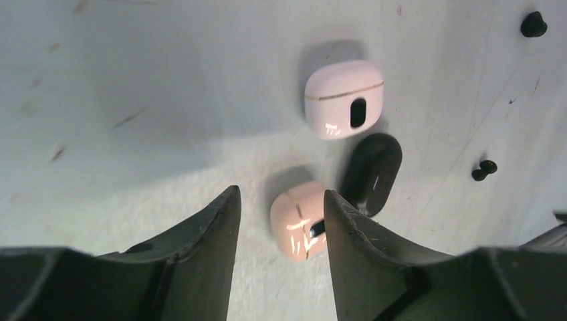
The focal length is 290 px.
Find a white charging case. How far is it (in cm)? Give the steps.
Location: (345, 85)
Endpoints: (340, 63), (349, 135)
Size in the image = √((349 − 340)² + (135 − 63)²) = 73 px
Actual size ≈ 4.3 cm
Depth = focal length × actual size / size in the image = 290 × 4.3 / 73 = 17.1 cm
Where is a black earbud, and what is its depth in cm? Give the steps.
Location: (489, 167)
Endpoints: (473, 176), (494, 163)
Size in the image = √((494 − 473)² + (176 − 163)²) = 25 px
Actual size ≈ 2.6 cm
Depth = focal length × actual size / size in the image = 290 × 2.6 / 25 = 30.2 cm
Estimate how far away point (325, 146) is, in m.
0.199
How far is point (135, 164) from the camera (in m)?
0.143
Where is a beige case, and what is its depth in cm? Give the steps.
Location: (296, 212)
Endpoints: (298, 185), (298, 261)
Size in the image = 261 − 185 = 76 px
Actual size ≈ 5.0 cm
Depth = focal length × actual size / size in the image = 290 × 5.0 / 76 = 19.1 cm
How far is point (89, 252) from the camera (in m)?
0.147
